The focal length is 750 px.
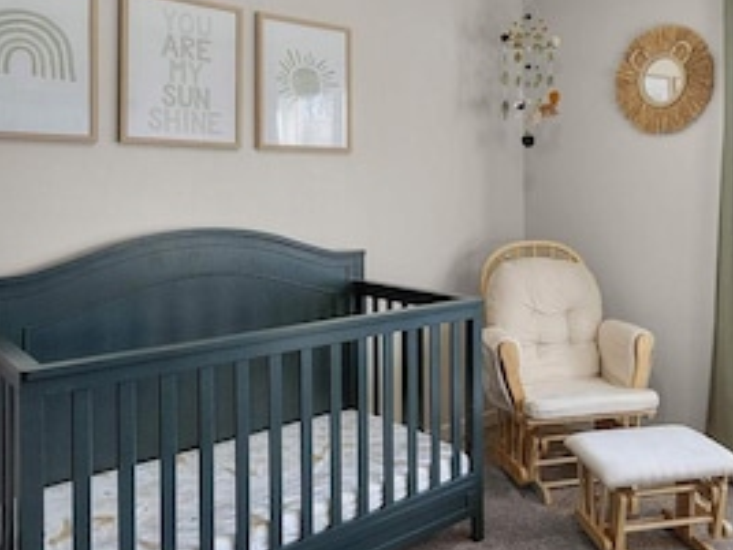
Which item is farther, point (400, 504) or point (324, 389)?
point (324, 389)

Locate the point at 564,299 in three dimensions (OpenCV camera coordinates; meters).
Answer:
(0.92, 0.11, 3.36)

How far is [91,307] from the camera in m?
2.55

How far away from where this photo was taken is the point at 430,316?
8.26 ft

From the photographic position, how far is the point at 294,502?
2.30 meters

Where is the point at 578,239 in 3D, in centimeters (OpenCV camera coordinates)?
(107, -18, 362)

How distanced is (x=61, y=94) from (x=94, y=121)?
0.13 metres

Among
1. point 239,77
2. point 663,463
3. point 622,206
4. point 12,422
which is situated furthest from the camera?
point 622,206

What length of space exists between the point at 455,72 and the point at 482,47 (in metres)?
0.24

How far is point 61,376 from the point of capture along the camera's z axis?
1.80 meters

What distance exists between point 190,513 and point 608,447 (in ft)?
4.29

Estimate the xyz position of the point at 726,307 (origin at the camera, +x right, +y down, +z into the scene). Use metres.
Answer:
(1.49, 0.13, 2.92)

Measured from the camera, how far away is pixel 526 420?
295 cm

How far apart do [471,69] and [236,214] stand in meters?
1.45

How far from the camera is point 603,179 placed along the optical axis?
347cm

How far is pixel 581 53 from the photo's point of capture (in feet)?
11.5

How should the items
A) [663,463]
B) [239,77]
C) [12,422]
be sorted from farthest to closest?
1. [239,77]
2. [663,463]
3. [12,422]

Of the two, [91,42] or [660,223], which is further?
[660,223]

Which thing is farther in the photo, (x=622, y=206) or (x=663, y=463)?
(x=622, y=206)

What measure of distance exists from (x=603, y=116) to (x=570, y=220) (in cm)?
55

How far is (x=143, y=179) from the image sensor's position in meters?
2.71

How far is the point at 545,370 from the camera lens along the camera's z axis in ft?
10.8

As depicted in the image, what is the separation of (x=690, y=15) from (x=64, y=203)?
2.56m
